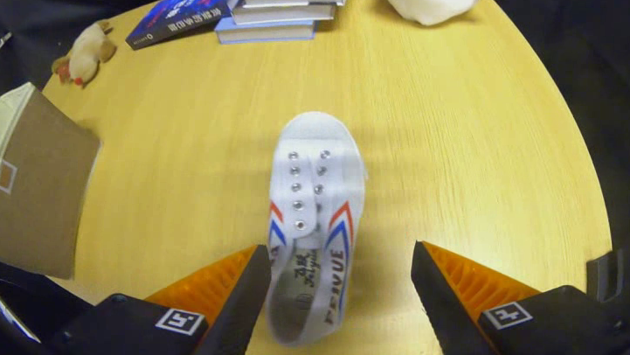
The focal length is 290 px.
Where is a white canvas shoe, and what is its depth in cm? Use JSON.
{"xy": [317, 186], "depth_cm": 23.1}
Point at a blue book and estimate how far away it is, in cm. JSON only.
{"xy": [274, 31], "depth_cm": 40.8}
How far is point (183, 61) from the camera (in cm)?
42.4
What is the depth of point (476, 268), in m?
0.106
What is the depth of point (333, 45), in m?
0.404
